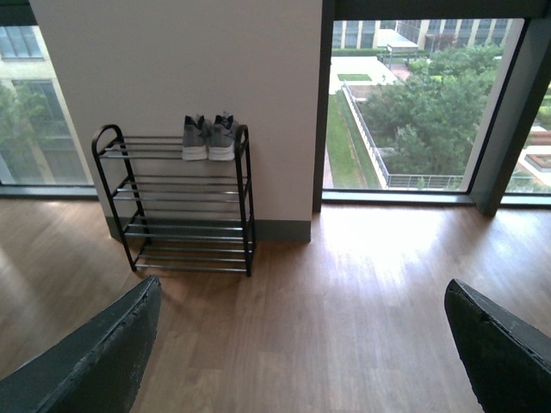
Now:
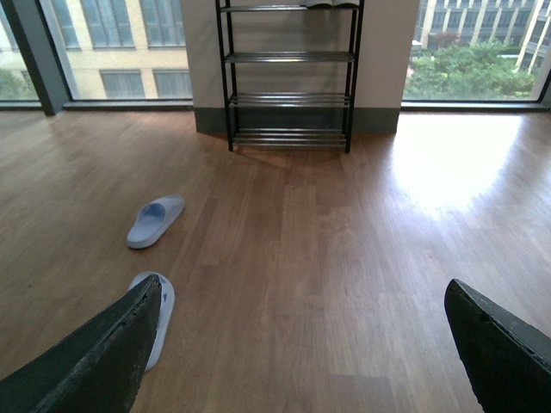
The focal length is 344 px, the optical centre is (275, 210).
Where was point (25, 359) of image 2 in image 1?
[25, 362]
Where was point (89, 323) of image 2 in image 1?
on the gripper
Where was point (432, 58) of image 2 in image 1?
[428, 60]
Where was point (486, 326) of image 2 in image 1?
on the gripper
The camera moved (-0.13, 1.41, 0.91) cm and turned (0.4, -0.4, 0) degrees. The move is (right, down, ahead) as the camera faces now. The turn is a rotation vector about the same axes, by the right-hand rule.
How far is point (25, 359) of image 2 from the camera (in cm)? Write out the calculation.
In image 1: (25, 362)
Lens distortion: small
With the camera's turn undone = (25, 362) rotated by (-0.4, 0.4, 0) degrees = (28, 364)
Shift in y = 364 - 359 = 5 px, too small to triangulate
Depth ≈ 64.9 cm
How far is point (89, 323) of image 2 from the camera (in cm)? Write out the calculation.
In image 1: it moves with the camera, so can't triangulate
Depth ≈ 7.4 cm
